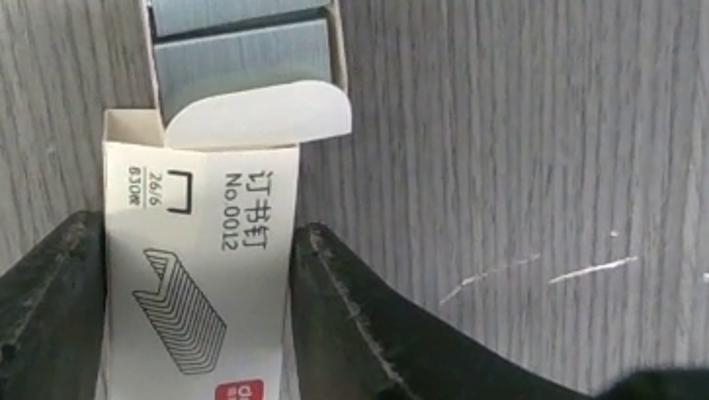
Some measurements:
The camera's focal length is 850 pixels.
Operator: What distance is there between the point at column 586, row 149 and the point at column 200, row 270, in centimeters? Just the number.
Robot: 7.5
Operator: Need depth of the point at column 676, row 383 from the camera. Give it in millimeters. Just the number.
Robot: 37
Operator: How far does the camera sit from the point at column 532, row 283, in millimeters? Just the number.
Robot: 171
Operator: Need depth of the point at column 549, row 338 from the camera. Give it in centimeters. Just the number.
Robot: 17.7
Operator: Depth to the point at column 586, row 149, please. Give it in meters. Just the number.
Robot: 0.162
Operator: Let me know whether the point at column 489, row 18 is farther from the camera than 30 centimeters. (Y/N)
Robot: N
